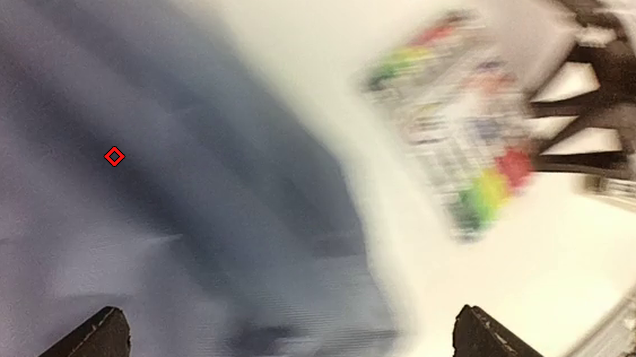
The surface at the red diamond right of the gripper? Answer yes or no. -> no
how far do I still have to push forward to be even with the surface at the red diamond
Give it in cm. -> roughly 12.5 cm
